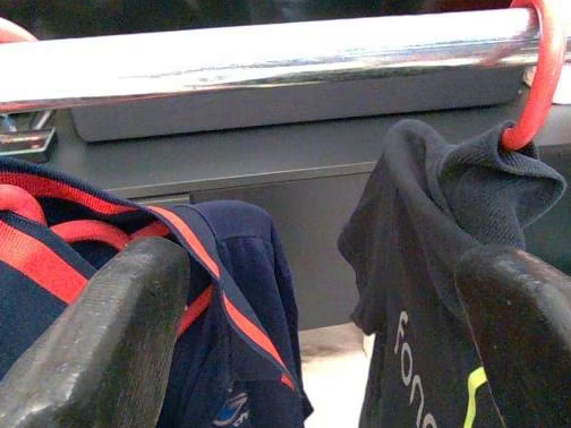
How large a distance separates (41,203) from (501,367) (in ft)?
0.529

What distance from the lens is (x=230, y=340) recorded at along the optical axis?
0.236m

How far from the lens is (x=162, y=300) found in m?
0.081

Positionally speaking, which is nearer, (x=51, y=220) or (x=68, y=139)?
(x=51, y=220)

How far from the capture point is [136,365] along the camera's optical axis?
6.8cm

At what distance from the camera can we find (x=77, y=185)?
170 millimetres

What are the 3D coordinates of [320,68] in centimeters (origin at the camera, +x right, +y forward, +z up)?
(1.1, 14.8, 4.6)

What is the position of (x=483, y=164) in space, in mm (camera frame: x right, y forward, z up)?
(73, 169, 18)

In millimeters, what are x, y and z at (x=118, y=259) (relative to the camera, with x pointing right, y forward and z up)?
(-30, 82, -8)

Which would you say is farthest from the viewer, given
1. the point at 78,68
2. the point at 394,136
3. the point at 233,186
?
the point at 233,186

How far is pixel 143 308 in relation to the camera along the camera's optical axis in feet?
0.234

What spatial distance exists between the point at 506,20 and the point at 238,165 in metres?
0.529

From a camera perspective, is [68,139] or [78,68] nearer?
[78,68]

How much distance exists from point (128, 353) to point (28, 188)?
0.126 m

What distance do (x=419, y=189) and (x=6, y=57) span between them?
15.3 centimetres

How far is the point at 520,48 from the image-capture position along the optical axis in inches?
6.03

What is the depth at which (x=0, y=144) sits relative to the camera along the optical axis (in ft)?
2.392

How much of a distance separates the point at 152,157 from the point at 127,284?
0.652 metres

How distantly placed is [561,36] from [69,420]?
16.6cm

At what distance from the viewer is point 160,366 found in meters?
0.080

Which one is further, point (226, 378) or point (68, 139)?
point (68, 139)

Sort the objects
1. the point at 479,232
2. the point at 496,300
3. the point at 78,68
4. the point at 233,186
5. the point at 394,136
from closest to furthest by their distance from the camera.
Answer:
1. the point at 496,300
2. the point at 78,68
3. the point at 479,232
4. the point at 394,136
5. the point at 233,186

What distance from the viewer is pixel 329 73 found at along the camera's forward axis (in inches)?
5.90
